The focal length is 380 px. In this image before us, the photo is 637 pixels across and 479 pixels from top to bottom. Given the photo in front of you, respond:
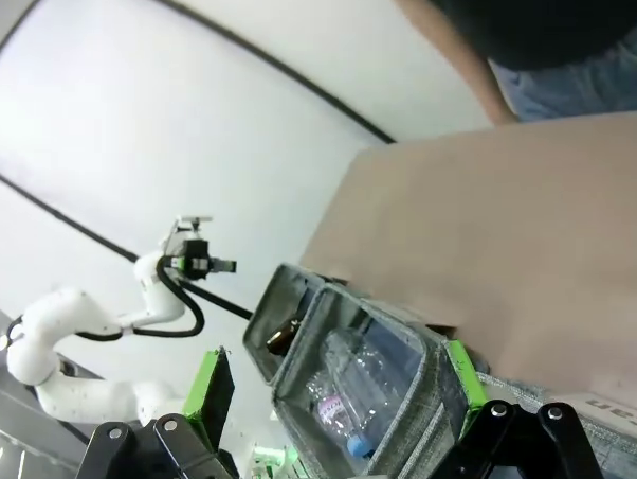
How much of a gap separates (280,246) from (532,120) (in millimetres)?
1008

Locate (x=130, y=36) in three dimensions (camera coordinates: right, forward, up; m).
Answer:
(-0.703, 1.180, 0.760)

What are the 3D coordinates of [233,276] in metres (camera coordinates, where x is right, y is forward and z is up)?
(-0.306, 1.353, -0.130)

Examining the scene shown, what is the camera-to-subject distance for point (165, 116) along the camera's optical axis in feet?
4.109

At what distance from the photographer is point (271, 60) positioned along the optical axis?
1.374m

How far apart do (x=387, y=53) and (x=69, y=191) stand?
1.227 metres

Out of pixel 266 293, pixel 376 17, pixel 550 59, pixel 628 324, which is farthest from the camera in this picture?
pixel 376 17

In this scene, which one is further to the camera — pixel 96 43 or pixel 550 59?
pixel 96 43

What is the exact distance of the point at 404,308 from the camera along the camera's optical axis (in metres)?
0.571

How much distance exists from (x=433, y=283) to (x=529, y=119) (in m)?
0.327

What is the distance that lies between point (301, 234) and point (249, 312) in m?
0.342

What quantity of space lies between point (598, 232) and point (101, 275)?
4.747ft

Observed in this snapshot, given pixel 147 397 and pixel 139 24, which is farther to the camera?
pixel 139 24

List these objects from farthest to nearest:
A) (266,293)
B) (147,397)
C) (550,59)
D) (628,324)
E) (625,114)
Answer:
(266,293) → (147,397) → (550,59) → (625,114) → (628,324)

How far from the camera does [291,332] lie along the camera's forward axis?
78.7 centimetres

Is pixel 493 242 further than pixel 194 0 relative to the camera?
No

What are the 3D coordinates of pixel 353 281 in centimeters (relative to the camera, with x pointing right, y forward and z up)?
(6.9, 74.7, -8.2)

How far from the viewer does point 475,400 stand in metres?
0.095

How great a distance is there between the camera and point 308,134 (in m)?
1.415

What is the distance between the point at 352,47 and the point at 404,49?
19.7 centimetres

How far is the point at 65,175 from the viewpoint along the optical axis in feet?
3.766

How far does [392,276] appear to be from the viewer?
2.104ft

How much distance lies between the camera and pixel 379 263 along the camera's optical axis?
696 millimetres
